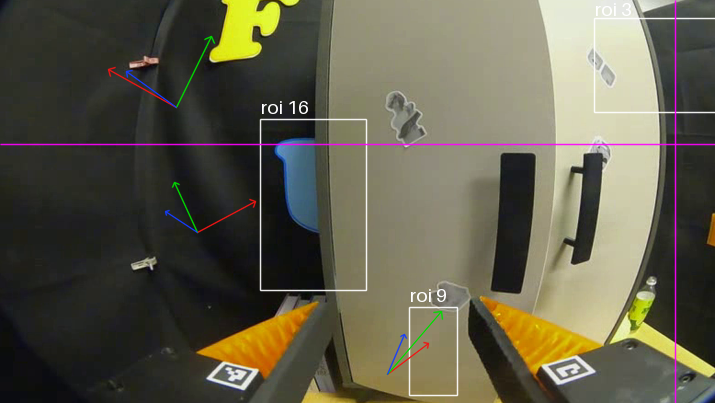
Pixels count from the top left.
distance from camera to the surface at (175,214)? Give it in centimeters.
84.7
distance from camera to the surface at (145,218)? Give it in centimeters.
79.9
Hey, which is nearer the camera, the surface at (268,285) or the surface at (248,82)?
surface at (248,82)
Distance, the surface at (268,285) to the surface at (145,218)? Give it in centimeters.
49.7
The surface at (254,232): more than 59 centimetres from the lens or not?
Yes.
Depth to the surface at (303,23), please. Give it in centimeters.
78.5
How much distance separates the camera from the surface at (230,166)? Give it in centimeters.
87.3
